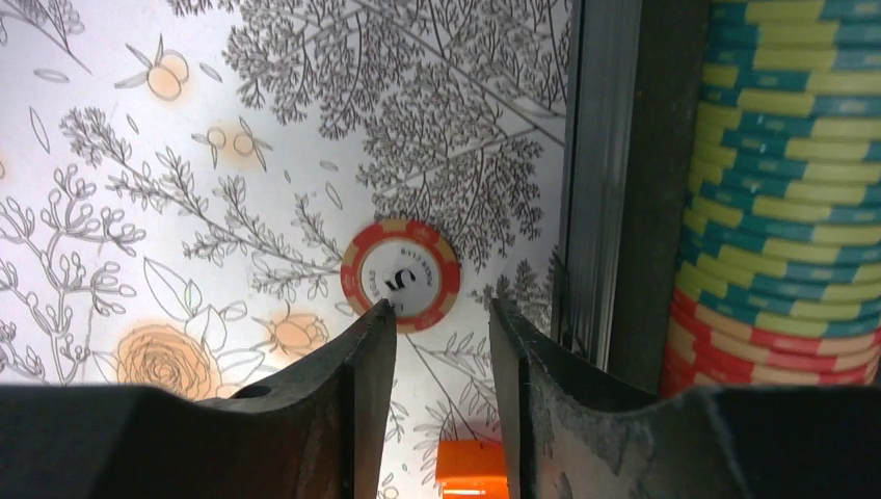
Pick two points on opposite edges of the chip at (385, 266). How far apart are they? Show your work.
Physical size ~ 4.0 cm
Edge pixels: (347, 249), (455, 297)
Size in the image = sqrt((455 - 347)**2 + (297 - 249)**2) = 118 px
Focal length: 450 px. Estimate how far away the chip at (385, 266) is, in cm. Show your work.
Depth = focal length * physical size / size in the image = 450 * 4.0 / 118 = 15.3 cm
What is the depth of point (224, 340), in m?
0.16
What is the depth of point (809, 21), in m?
0.07
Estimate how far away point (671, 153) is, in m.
0.09
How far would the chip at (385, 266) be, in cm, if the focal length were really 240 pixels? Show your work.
Depth = focal length * physical size / size in the image = 240 * 4.0 / 118 = 8.1 cm
